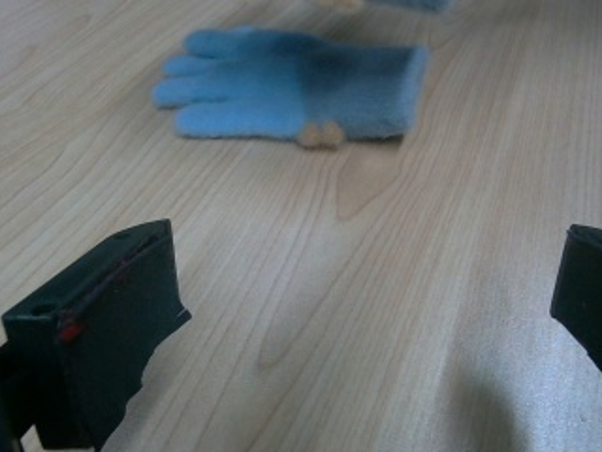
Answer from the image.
Input: The spot at 31,17 or the spot at 98,140: which one is farther away from the camera?
[A] the spot at 31,17
[B] the spot at 98,140
Output: [A] the spot at 31,17
Input: how far away is the spot at 6,85 from the camera in this shot
[A] 16.4 in
[B] 9.0 in
Output: [B] 9.0 in
Input: Which is nearer to us in this shot, the spot at 358,307 or the spot at 123,153?
[A] the spot at 358,307
[B] the spot at 123,153
Output: [A] the spot at 358,307
Input: Taking depth into account, what's the distance between the spot at 123,153 and the spot at 98,140? Report lengths in inches.
Output: 0.7 in
Input: What depth does the camera see the spot at 537,123 at?
[A] 6.8 in
[B] 2.2 in
[C] 3.8 in
Output: [A] 6.8 in
